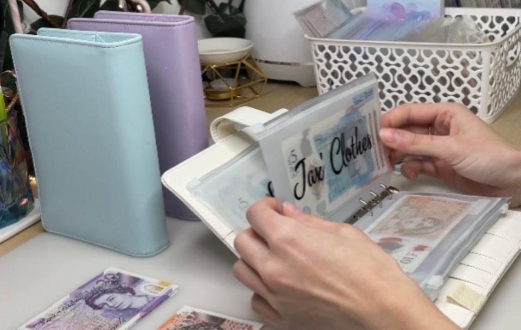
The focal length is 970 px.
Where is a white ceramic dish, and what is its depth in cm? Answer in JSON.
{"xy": [222, 50], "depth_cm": 123.4}
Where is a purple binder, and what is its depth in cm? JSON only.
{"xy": [166, 86], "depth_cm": 85.4}
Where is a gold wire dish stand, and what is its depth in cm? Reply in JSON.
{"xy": [237, 83], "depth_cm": 125.5}
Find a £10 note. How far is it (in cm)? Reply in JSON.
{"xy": [416, 226], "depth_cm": 81.1}
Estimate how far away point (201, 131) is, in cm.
87.4
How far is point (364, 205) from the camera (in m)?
0.85
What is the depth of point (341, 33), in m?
1.11
